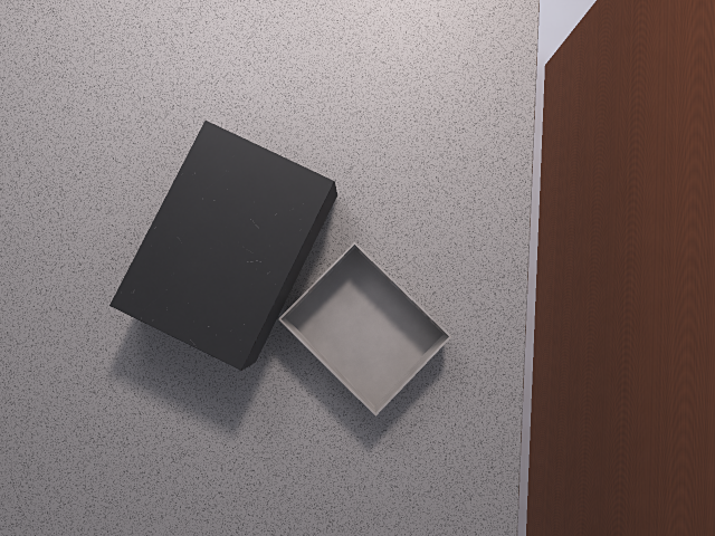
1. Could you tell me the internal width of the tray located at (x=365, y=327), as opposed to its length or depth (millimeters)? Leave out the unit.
125
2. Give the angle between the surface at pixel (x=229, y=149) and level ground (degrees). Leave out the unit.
0
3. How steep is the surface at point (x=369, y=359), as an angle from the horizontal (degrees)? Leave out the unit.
0
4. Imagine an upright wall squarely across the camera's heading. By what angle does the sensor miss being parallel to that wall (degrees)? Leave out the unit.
86
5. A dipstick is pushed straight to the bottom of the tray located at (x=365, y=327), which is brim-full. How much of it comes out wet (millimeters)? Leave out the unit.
37
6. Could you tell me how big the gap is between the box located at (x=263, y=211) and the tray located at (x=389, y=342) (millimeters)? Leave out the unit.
7
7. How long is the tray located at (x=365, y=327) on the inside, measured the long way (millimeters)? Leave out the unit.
156
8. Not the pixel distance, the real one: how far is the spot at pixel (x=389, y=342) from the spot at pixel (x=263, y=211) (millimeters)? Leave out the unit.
223
